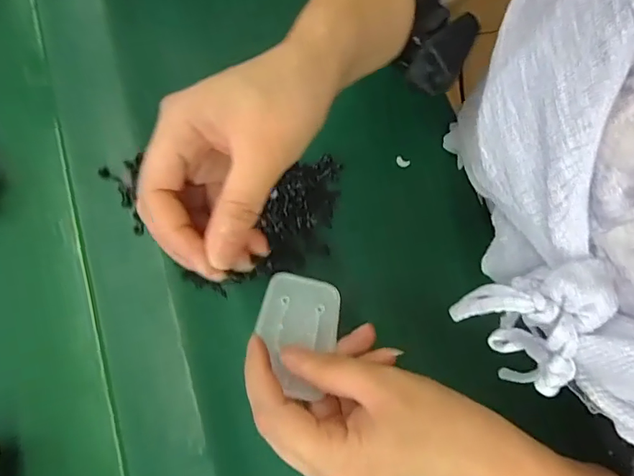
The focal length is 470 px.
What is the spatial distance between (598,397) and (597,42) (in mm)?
140

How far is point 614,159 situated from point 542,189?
3.0 centimetres

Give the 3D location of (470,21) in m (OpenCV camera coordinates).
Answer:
(0.104, -0.146, 0.318)

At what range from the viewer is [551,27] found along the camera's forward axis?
0.189 m

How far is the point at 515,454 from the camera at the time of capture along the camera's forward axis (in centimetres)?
20.7

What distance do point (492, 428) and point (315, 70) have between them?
18.6 cm

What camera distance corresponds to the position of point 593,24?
171 millimetres

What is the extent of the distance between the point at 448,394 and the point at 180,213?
15.2cm

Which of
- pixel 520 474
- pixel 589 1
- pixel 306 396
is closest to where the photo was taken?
pixel 589 1

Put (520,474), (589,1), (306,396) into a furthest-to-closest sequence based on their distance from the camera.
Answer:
(306,396) > (520,474) > (589,1)

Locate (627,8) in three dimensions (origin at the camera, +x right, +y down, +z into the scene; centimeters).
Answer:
(10.5, -7.8, 15.9)

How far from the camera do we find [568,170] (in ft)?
0.592

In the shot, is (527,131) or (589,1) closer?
(589,1)

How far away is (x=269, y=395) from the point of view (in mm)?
217

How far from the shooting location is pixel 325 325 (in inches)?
10.56

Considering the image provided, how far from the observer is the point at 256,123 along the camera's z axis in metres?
0.214

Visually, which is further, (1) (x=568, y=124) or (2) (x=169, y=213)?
(2) (x=169, y=213)

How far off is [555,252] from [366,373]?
0.100 metres

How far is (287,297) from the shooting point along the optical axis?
272 millimetres

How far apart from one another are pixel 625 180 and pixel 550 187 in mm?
25

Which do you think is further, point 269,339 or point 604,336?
point 269,339

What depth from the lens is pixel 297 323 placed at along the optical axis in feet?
0.872

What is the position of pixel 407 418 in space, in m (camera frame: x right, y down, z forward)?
(0.040, 0.080, 0.209)
